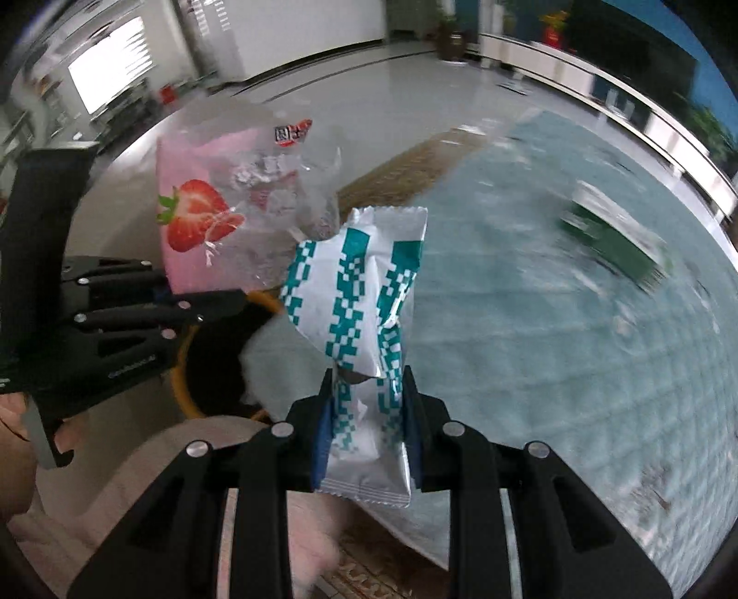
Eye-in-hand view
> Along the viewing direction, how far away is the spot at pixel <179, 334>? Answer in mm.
approx. 112 mm
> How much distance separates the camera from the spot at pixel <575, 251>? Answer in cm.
approx. 22.1 cm
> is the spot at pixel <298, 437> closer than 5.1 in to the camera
yes
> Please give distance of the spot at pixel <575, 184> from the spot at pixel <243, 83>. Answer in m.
approx. 3.534 m
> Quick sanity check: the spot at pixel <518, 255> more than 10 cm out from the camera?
yes
